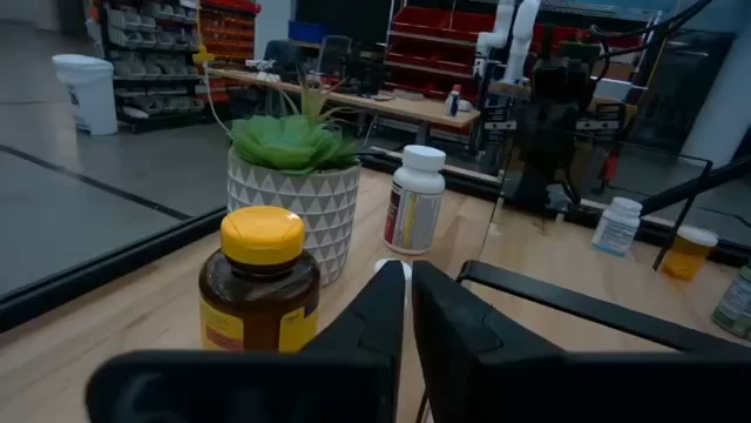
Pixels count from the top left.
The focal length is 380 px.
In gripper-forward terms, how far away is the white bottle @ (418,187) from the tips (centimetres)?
I'd say 34.3 centimetres.
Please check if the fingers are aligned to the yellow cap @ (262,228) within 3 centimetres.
No
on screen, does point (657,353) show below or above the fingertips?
In the picture, point (657,353) is below the fingertips.
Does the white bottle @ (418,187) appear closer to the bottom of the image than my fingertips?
No.
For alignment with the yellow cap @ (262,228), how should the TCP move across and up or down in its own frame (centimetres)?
The gripper should go 7.4 centimetres left and 2.3 centimetres down.
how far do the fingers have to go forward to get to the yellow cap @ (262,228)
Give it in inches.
The yellow cap @ (262,228) is 3.8 inches ahead.
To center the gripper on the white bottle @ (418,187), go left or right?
Should be right.
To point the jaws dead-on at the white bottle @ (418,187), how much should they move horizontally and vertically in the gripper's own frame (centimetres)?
Move 3.7 centimetres right and 6.9 centimetres down.
